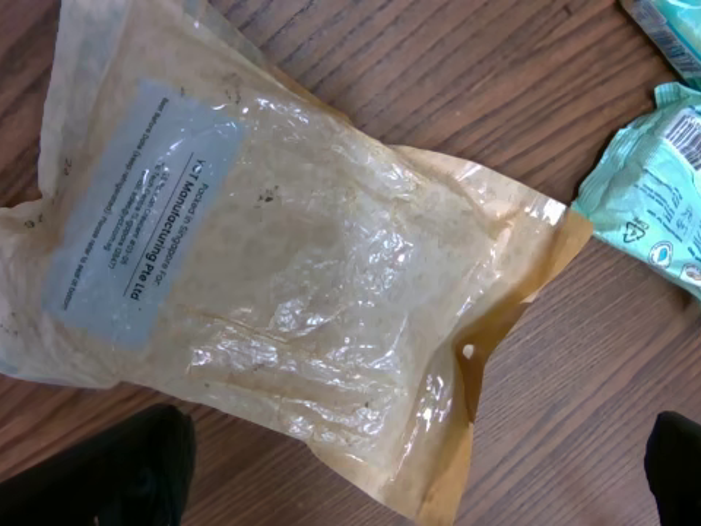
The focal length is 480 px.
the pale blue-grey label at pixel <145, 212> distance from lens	141 millimetres
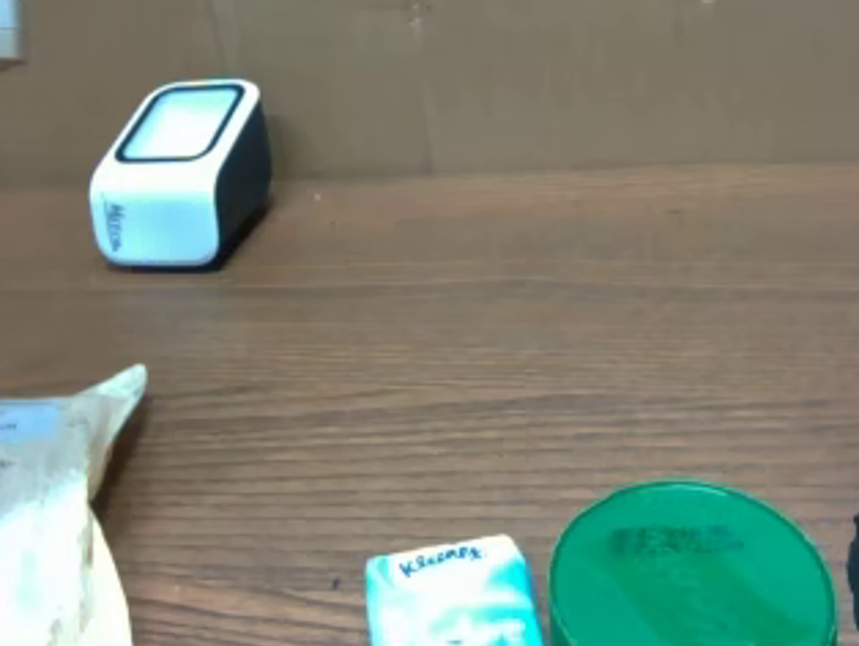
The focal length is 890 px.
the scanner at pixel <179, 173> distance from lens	546 millimetres
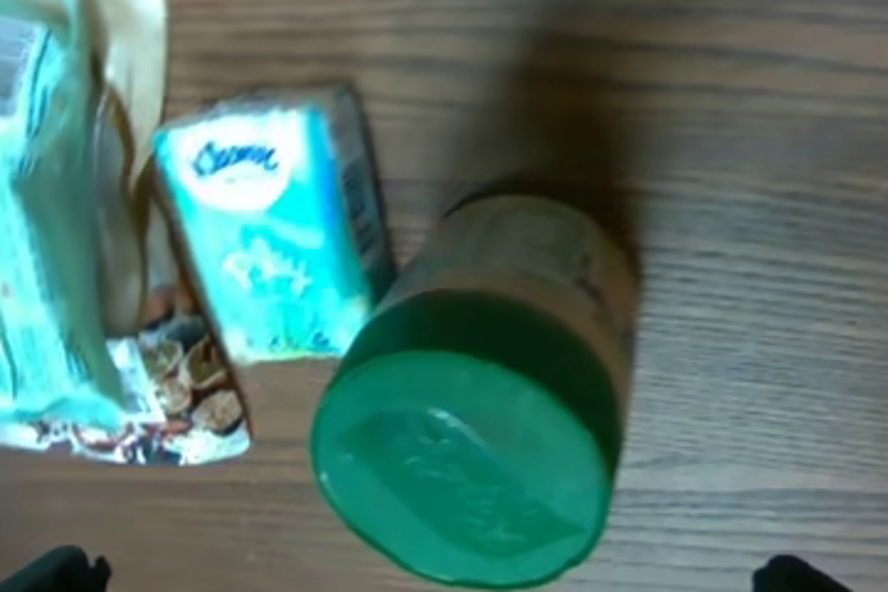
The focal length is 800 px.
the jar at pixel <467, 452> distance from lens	164 millimetres
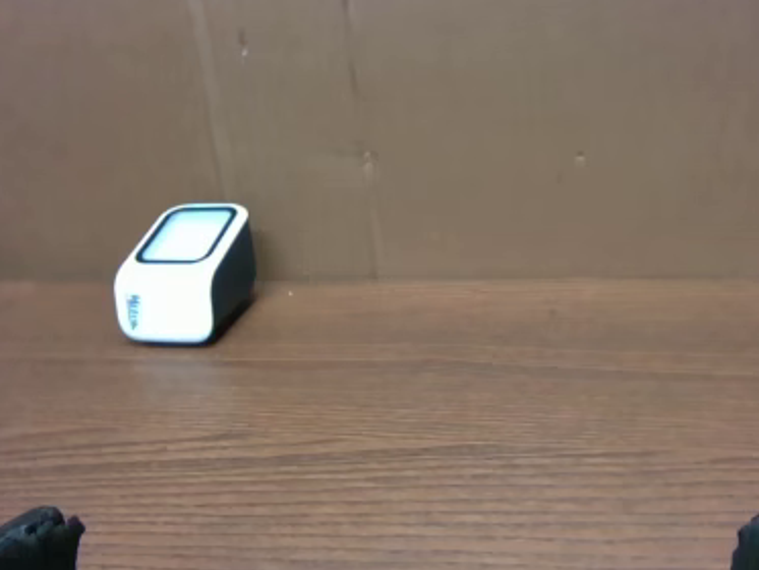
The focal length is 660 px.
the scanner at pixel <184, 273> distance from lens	538 millimetres
